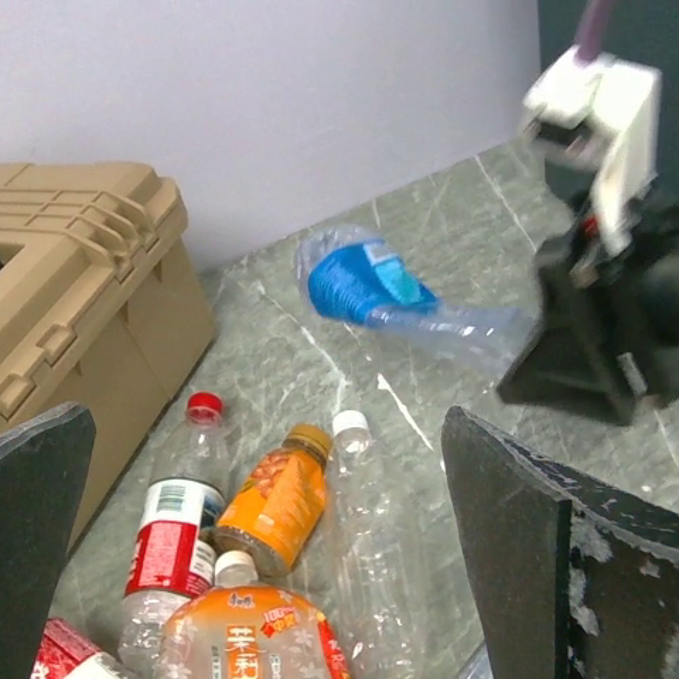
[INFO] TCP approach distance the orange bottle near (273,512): 0.10 m
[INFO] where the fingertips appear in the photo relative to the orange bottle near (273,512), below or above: above
